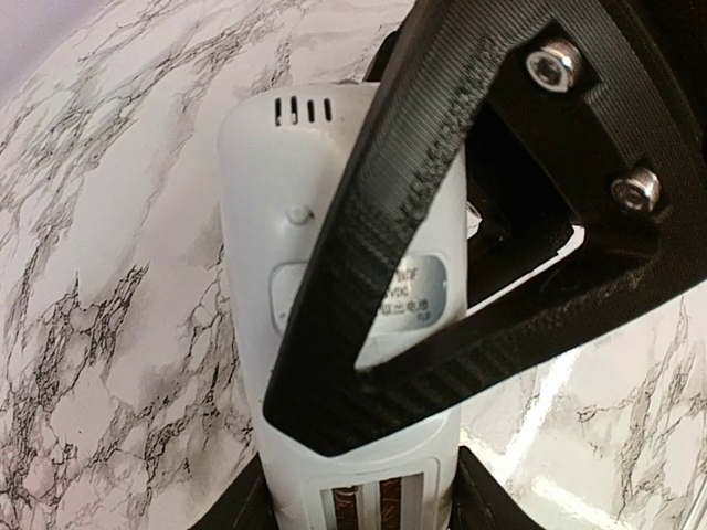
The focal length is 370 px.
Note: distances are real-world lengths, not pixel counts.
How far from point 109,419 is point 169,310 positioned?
7.5cm

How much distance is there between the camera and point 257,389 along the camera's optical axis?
0.06 m

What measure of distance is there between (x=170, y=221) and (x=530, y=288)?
20.6cm

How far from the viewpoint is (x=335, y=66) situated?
23.5cm

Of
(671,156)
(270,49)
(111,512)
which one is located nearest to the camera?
(671,156)

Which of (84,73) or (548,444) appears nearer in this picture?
(548,444)

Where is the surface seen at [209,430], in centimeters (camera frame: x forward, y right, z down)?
(16.9, -7.7, 8.1)

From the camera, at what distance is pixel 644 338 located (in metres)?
0.18

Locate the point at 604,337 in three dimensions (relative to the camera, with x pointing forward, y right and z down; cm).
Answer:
(18.1, 14.1, 3.7)

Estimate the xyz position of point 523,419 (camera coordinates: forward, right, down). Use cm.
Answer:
(17.0, 8.4, 7.5)

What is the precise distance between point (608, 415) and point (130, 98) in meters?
0.39

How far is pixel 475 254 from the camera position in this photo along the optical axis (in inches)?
3.48

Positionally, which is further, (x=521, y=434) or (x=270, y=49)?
(x=270, y=49)

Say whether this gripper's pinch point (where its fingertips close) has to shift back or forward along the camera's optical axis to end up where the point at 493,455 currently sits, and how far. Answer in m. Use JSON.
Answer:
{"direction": "forward", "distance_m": 0.072}

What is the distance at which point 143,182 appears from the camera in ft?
0.69

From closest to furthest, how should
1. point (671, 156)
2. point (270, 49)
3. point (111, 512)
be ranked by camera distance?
point (671, 156) → point (111, 512) → point (270, 49)

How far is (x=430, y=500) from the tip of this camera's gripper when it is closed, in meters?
0.03

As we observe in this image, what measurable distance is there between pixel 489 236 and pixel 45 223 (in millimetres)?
287

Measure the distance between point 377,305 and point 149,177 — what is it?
0.23m

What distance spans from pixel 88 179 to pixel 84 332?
0.11 meters

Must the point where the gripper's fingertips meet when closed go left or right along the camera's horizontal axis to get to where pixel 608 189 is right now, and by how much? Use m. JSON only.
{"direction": "right", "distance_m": 0.035}

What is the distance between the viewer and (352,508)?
2.76 inches

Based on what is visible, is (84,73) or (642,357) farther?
(84,73)

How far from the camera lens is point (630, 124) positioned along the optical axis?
3.6 centimetres

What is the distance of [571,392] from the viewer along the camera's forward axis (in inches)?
6.81

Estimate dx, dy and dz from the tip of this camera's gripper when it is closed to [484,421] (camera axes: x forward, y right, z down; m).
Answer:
(0.077, 0.061, 0.022)

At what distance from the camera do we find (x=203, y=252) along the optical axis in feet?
0.64
